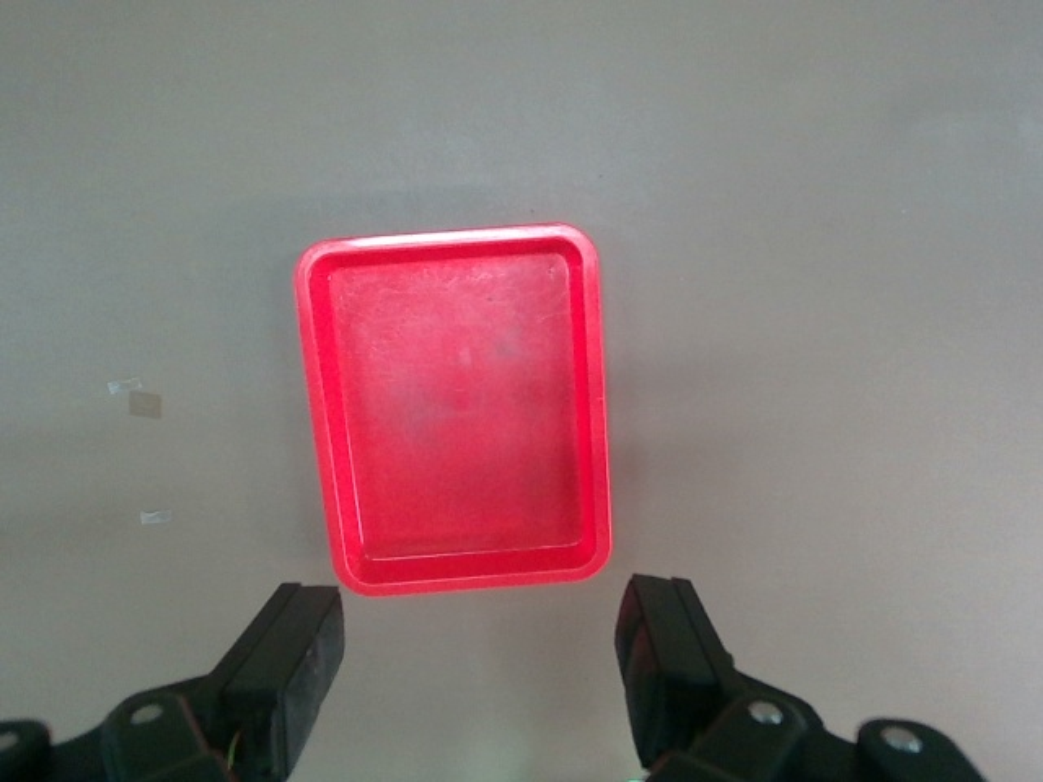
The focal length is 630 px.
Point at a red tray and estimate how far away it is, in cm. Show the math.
Location: (595, 294)
Opposite edges: (443, 233), (468, 589)
Apparent span = sqrt((468 - 443)^2 + (589 - 233)^2) = 357 px
True span ≈ 33.1 cm
Depth = focal length * true span / apparent span = 630 * 33.1 / 357 = 58.4 cm
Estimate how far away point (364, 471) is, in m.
0.607
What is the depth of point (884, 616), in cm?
65.1
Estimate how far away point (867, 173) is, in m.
0.565
